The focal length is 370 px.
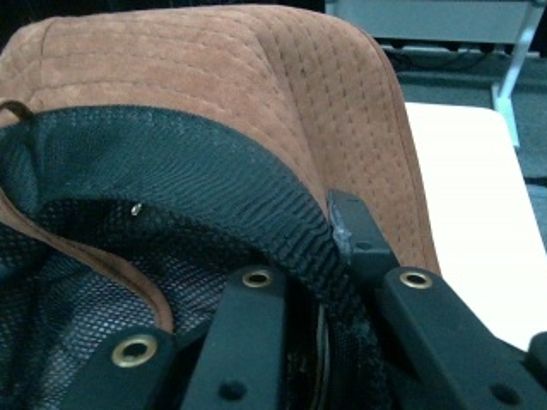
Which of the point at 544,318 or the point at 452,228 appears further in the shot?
the point at 452,228

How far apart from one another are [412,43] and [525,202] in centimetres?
193.1

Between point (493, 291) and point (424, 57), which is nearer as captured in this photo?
point (493, 291)

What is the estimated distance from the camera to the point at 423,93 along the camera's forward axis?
5.513 ft

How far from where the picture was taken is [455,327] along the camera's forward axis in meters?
0.061

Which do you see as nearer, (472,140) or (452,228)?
(452,228)

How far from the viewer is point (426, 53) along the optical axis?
6.444 feet

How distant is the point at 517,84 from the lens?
1.671 metres

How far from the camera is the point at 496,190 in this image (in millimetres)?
356

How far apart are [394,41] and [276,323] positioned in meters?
2.236

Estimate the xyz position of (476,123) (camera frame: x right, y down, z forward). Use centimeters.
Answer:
(24.3, -9.7, 44.0)

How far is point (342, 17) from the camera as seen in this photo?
1621 mm

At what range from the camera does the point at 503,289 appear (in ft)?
0.918

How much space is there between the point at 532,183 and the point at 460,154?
39.67 inches

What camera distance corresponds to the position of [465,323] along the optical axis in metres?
0.061

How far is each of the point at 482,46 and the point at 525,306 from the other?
2048 millimetres

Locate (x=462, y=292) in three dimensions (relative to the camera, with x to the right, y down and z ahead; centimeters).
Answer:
(14.4, 6.7, 28.0)

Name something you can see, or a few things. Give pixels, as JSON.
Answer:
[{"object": "thin brown strap", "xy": [35, 231]}]
